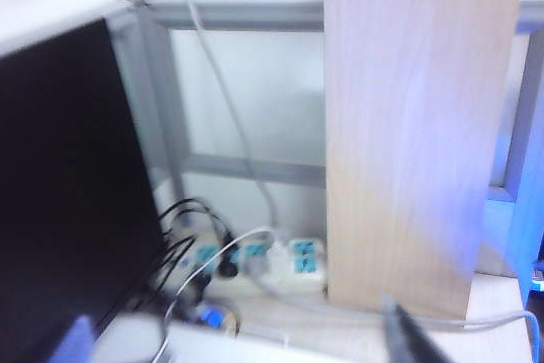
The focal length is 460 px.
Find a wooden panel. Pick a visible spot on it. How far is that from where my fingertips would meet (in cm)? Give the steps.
Where the fingertips would meet: pixel (233, 318), depth ≈ 9.5 cm
Wooden panel: pixel (414, 123), depth ≈ 55.1 cm
Forward = object depth - fingertip depth = 55.1 - 9.5 = 45.6 cm
Right of the fingertips ≈ 17.2 cm
Down from the fingertips ≈ -5.1 cm
Straight-line distance = sqrt(forward^2 + right^2 + down^2) = sqrt(45.6^2 + 17.2^2 + (-5.1)^2) = 49.0 cm
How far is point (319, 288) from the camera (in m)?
0.73
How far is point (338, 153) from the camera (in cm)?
59.7
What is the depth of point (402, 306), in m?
0.68
